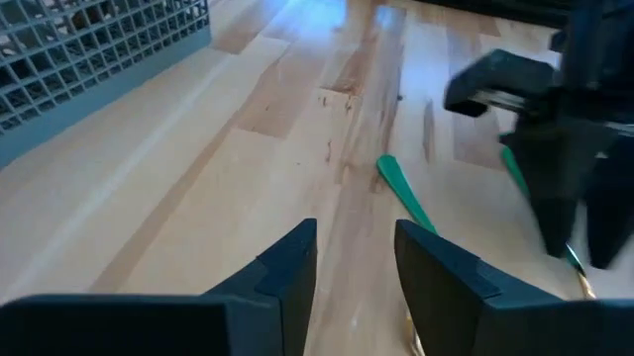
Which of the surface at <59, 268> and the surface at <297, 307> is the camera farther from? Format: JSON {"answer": "surface at <59, 268>"}
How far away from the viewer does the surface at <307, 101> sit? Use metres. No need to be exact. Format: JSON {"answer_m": 0.29}
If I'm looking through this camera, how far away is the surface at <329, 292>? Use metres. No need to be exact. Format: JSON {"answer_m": 0.17}
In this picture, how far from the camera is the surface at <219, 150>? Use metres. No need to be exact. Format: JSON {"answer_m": 0.23}
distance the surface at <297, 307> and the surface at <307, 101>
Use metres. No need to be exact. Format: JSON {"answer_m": 0.24}
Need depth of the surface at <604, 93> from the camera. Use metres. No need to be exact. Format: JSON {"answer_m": 0.16}
